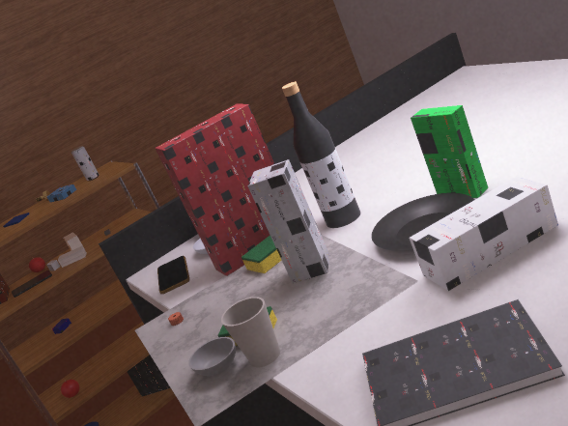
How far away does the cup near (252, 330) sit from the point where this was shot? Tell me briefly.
101.0 cm.

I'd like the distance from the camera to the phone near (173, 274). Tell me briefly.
Roughly 148.2 cm.

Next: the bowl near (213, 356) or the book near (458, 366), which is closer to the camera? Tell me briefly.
The book is closer.

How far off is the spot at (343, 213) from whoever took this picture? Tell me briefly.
Roughly 136.8 cm.

